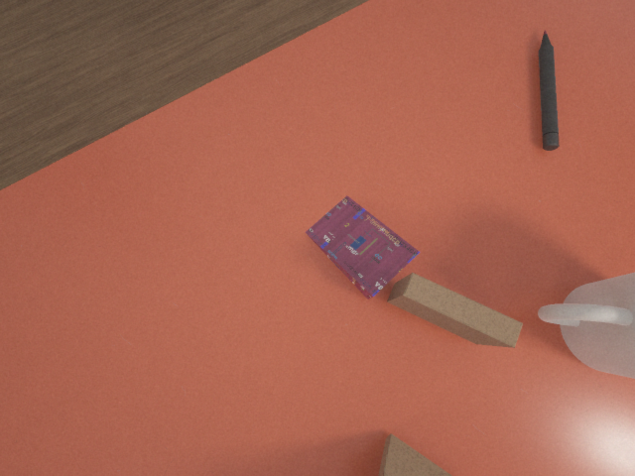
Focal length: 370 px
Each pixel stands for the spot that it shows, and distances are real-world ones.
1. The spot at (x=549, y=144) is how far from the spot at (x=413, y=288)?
19 centimeters
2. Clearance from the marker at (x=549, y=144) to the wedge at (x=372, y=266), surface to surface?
15 centimeters
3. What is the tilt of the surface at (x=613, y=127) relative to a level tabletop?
0°
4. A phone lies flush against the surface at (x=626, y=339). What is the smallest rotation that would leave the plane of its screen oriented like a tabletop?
87°
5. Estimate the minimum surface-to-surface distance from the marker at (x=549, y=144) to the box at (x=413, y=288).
16 centimeters
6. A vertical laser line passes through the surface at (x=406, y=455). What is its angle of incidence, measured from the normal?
54°
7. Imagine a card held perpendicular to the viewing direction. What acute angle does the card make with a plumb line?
76°
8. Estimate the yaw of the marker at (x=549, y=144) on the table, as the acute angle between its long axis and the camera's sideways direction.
84°
